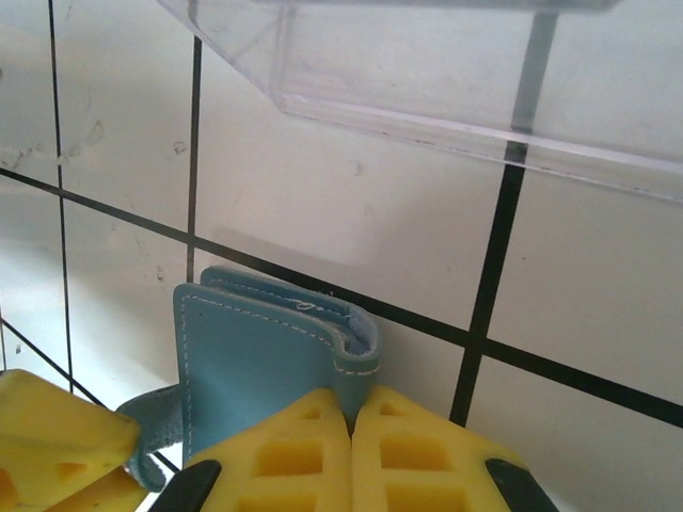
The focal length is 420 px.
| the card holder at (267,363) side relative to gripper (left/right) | left |
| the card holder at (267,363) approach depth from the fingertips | 0.014 m |
